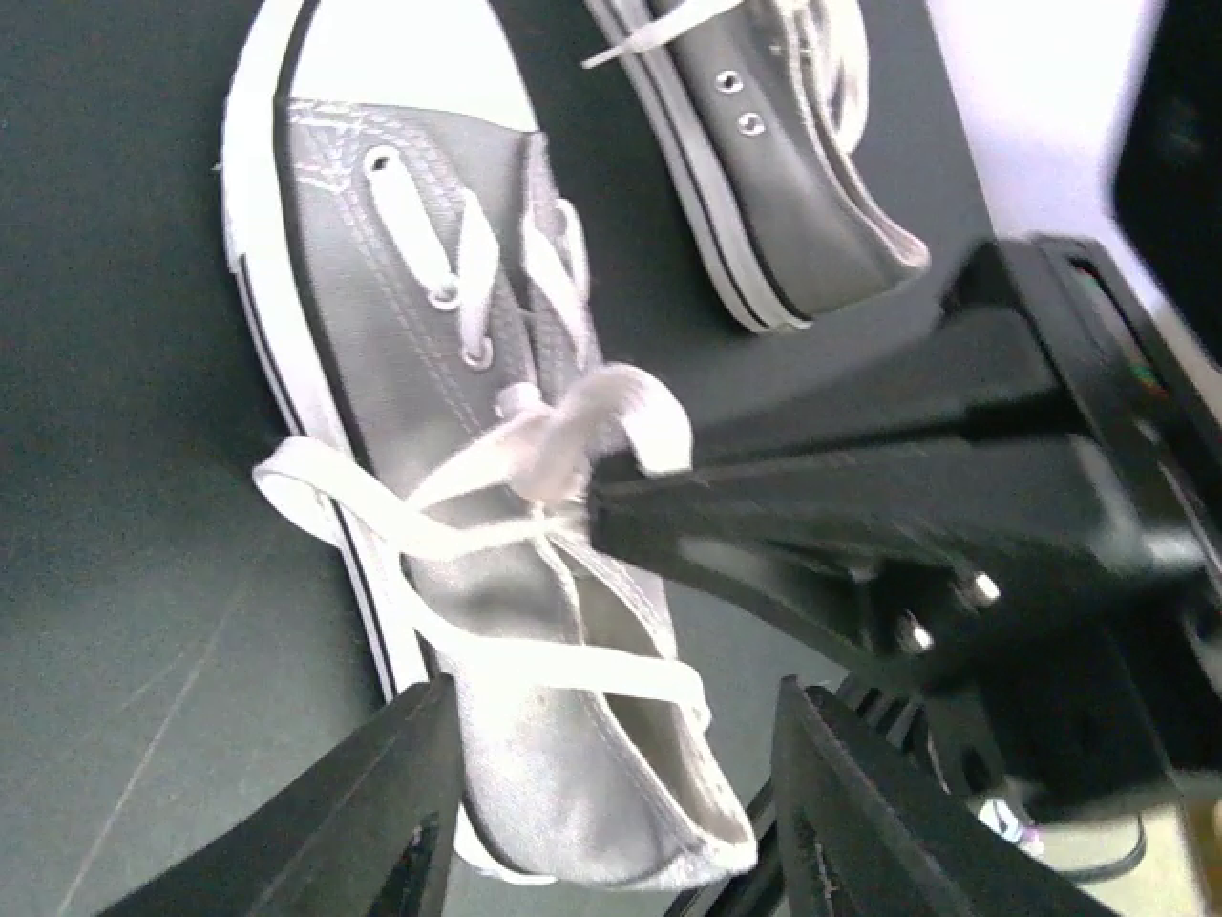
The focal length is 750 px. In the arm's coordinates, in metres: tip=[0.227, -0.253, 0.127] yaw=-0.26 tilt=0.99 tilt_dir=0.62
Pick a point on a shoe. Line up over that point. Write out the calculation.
Shoe: pixel (405, 247)
Spot straight below the gripper: (276, 688)
Error right in the picture ≈ 0.002 m
Error up in the picture ≈ 0.100 m
Picture right, in the arm's axes = (cos(yaw), sin(yaw)) = (cos(-0.26), sin(-0.26)) = (0.966, -0.257)
Picture up, in the arm's axes = (-sin(yaw), cos(yaw)) = (0.257, 0.966)
Move = error right * picture right + error up * picture up = 0.002 * (0.966, -0.257) + 0.100 * (0.257, 0.966) = (0.028, 0.096) m
New position = tip + move = (0.227, -0.253) + (0.028, 0.096) = (0.255, -0.157) m
Distance to move = sqrt(0.028^2 + 0.096^2) = 0.100 m
Lined up already (within 0.02 m)? 0.100 >= 0.02, so no
